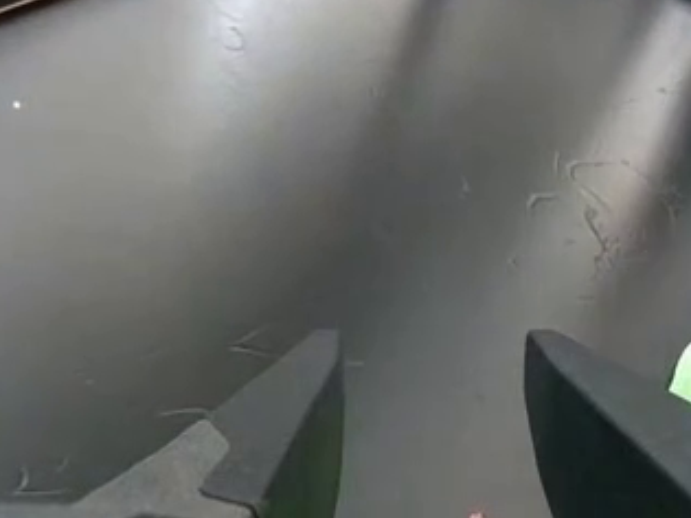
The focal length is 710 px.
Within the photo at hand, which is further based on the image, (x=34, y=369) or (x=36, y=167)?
(x=36, y=167)

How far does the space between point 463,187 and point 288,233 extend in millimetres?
78

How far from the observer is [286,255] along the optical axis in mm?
229

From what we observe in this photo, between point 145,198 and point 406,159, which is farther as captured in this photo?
point 406,159

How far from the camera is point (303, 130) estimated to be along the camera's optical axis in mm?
286

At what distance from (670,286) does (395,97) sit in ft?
0.469

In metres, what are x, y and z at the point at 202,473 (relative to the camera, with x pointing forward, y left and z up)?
(0.065, 0.013, -0.019)

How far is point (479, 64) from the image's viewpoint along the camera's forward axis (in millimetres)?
363

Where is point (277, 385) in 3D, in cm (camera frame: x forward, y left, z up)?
(8.5, 0.8, -1.5)

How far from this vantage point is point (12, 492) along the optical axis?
0.519ft

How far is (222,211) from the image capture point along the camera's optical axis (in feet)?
0.786

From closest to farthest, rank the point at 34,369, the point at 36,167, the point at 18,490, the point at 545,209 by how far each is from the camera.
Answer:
the point at 18,490, the point at 34,369, the point at 36,167, the point at 545,209

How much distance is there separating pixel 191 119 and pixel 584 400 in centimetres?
22.5

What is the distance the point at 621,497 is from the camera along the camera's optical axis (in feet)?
0.240

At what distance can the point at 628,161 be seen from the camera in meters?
0.316

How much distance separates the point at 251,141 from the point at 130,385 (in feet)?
0.391

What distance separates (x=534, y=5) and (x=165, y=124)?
278 millimetres

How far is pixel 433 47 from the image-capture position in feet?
1.202

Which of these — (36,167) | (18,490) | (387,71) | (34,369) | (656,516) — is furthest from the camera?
(387,71)

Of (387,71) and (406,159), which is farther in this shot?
(387,71)

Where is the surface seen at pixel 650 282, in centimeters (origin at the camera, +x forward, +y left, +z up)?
(25.3, -11.0, -0.8)

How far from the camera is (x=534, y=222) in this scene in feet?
0.878

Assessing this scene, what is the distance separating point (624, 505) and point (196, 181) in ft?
0.659
